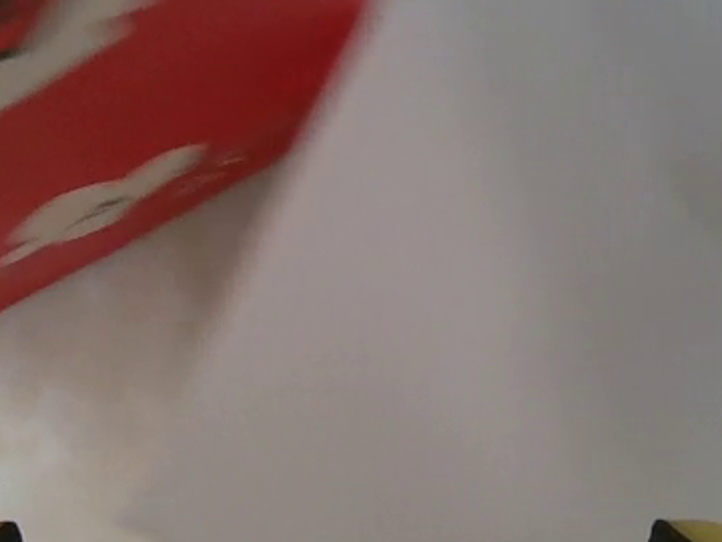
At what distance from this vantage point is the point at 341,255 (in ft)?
0.66

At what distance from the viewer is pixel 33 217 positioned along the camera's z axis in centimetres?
13.4

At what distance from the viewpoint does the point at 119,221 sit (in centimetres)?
16.8

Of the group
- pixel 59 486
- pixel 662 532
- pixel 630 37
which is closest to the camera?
pixel 662 532

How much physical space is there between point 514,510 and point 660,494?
0.138 feet

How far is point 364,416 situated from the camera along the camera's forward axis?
0.642 ft

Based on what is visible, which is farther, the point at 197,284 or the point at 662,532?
the point at 197,284

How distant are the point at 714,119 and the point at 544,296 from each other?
3.18 inches

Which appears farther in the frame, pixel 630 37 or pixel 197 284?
pixel 630 37

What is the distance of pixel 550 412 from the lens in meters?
0.21

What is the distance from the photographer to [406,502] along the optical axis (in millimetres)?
195

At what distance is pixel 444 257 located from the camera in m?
0.21

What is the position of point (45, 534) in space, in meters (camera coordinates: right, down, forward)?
(-0.070, 0.059, 0.173)

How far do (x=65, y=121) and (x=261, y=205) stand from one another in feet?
0.31

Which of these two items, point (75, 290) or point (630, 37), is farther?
point (630, 37)

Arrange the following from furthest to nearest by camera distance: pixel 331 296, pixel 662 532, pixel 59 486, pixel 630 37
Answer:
pixel 630 37
pixel 331 296
pixel 59 486
pixel 662 532

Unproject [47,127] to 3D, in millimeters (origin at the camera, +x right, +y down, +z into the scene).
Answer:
(-43, -20, 106)

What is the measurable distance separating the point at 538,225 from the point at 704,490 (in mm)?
84

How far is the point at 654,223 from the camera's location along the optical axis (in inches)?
8.94

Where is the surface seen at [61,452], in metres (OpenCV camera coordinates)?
(-0.068, 0.041, 0.177)

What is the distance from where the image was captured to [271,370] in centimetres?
19.2

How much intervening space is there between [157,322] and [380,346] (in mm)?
55

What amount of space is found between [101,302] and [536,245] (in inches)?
4.50
